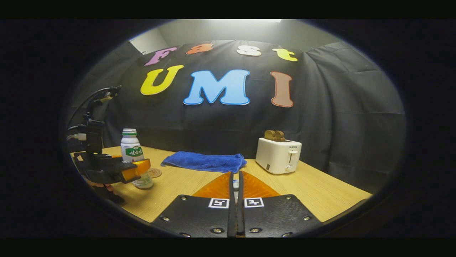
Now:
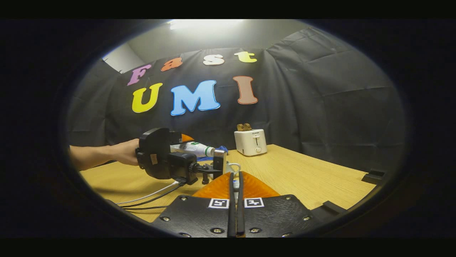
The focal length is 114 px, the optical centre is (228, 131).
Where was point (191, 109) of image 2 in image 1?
[211, 100]
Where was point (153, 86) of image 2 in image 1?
[172, 67]
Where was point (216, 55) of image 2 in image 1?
[252, 47]
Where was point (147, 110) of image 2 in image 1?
[156, 93]
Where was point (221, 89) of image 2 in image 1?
[254, 83]
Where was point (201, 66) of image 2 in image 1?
[234, 54]
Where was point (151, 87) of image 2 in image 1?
[169, 68]
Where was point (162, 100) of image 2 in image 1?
[177, 84]
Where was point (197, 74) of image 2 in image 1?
[227, 62]
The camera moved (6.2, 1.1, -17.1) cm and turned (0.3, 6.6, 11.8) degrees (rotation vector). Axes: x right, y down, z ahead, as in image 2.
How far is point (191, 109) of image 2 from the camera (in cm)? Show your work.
Same point in image 1: (211, 100)
Lens distortion: too large to triangulate
Depth ≈ 78.3 cm
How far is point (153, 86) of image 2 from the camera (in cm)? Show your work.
Same point in image 1: (172, 67)
Lens distortion: too large to triangulate
Depth ≈ 81.7 cm
